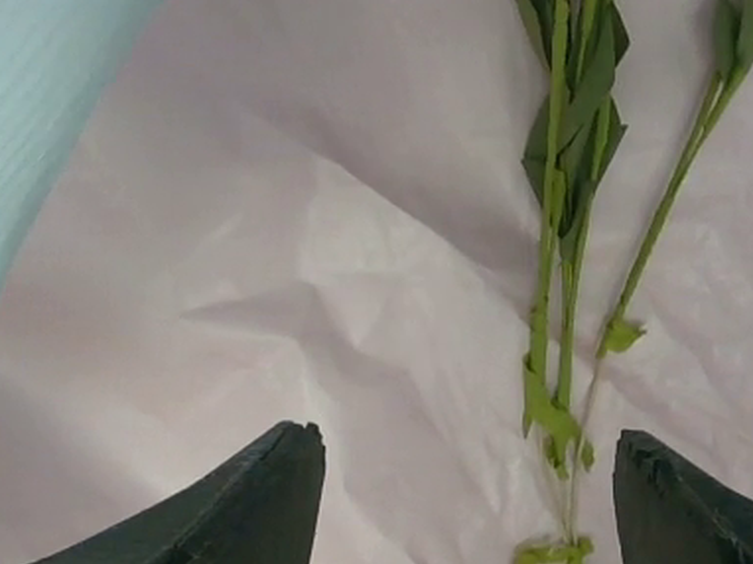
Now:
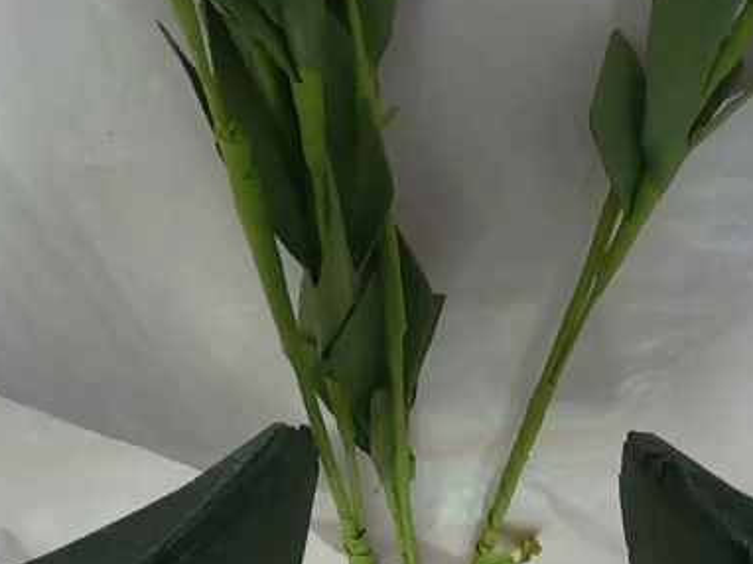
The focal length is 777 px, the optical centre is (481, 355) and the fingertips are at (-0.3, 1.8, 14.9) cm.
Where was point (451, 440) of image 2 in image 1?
[600, 246]
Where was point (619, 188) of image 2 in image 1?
[722, 71]
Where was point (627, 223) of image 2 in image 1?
[724, 93]
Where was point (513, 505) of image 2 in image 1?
[629, 306]
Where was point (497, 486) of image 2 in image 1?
[623, 285]
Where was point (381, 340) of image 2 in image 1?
[592, 150]
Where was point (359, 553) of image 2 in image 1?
[539, 325]
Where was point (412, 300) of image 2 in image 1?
[606, 133]
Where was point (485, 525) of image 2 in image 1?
[612, 316]
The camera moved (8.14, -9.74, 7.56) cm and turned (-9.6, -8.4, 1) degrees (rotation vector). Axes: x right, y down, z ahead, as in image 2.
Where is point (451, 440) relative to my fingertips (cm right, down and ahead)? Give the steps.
Same point in image 1: (600, 246)
Lens distortion: small
Corrected for the turn = (600, 246) rotated by (9.6, 8.4, -1) degrees = (724, 99)
Shift in y = 99 − 440 = -341 px
Pixels from centre = 99 − 355 = -256 px
Depth = (focal length × move down − pixels from centre × move ahead) ÷ shift = (777 × (-9.74) − (-256) × 7.56) ÷ (-341) = (-7567.98 − (-1935.36)) ÷ (-341) = -5632.62 ÷ (-341) = 16.5 cm
Right of the camera = (x − centre x) × depth ÷ focal length = (451 − 481) × 16.5 ÷ 777 = -0.6 cm
Down from the camera = (y − centre y) × depth ÷ focal length = (440 − 355) × 16.5 ÷ 777 = 1.8 cm
From the fingertips = (right, down, depth) − fingertips = (-0.6, 1.8, 16.5) − (-0.3, 1.8, 14.9) = (-0.3, 0.0, 1.6) cm
Between the fingers? maybe
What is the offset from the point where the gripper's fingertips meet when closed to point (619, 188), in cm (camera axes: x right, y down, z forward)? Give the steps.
Same point in image 1: (722, 71)
Lens distortion: small
Corrected for the turn = (722, 71) rotated by (9.6, 8.4, -1) degrees = (874, -118)
Shift in y = -118 − 188 = -306 px
Pixels from centre = -118 − 355 = -473 px
Depth = (focal length × move down − pixels from centre × move ahead) ÷ shift = (777 × (-9.74) − (-473) × 7.56) ÷ (-306) = (-7567.98 − (-3575.88)) ÷ (-306) = -3992.1 ÷ (-306) = 13.0 cm
Right of the camera = (x − centre x) × depth ÷ focal length = (619 − 481) × 13.0 ÷ 777 = 2.3 cm
Down from the camera = (y − centre y) × depth ÷ focal length = (188 − 355) × 13.0 ÷ 777 = -2.8 cm
From the fingertips = (right, down, depth) − fingertips = (2.3, -2.8, 13.0) − (-0.3, 1.8, 14.9) = (2.6, -4.6, -1.9) cm
Between the fingers? no
